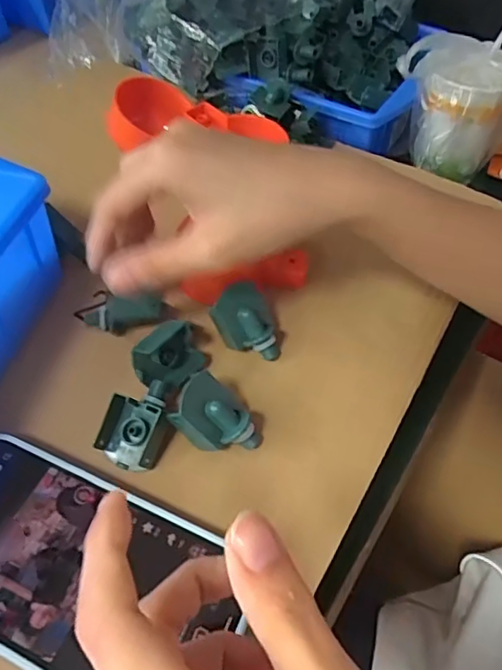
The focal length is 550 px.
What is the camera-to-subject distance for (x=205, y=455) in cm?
27.5

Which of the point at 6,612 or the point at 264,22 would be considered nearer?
the point at 6,612

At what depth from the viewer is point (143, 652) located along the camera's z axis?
0.430ft

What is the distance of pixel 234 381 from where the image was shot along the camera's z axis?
30.5 centimetres

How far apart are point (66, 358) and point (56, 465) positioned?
7.3 cm

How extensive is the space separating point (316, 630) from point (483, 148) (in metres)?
0.412

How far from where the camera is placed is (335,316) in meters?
0.330

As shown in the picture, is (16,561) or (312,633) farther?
(16,561)

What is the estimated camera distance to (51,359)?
316 millimetres

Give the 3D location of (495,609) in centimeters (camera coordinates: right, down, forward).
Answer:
(16.5, 18.5, 37.8)

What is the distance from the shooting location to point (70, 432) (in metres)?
0.285

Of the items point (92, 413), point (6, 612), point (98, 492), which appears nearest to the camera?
point (6, 612)

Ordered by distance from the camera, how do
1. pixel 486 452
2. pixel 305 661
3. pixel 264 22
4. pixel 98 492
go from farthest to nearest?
pixel 486 452 > pixel 264 22 > pixel 98 492 > pixel 305 661

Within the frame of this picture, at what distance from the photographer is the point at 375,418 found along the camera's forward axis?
0.295 metres

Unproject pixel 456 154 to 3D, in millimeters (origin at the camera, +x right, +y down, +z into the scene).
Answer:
(163, -144, 437)

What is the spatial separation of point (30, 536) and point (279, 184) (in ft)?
0.617

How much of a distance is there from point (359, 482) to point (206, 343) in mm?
114

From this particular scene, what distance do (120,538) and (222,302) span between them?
17.1cm

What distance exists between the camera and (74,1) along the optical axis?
0.559 metres

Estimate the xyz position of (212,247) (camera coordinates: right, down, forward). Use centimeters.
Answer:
(-1.8, -4.0, 25.1)

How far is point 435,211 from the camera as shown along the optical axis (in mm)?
266

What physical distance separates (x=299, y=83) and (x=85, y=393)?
292 mm
